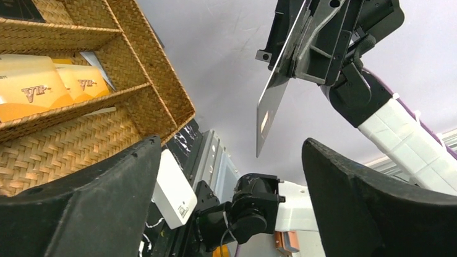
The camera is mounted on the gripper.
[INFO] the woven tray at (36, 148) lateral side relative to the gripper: left
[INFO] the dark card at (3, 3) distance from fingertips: 31.3 cm
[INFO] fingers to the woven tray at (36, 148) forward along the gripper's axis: 5.4 cm
